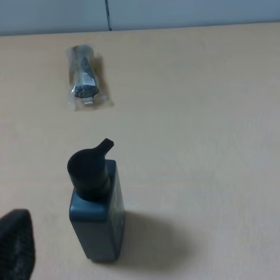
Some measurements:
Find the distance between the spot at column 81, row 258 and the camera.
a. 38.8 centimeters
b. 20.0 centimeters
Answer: a.
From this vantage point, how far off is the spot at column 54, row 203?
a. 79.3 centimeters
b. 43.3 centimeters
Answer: b.
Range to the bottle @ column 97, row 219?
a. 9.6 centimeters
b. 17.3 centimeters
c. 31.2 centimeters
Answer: c.
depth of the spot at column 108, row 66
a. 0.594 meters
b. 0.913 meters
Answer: a.
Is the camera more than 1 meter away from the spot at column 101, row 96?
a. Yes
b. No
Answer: b.
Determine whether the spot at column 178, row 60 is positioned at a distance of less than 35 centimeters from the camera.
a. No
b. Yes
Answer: a.
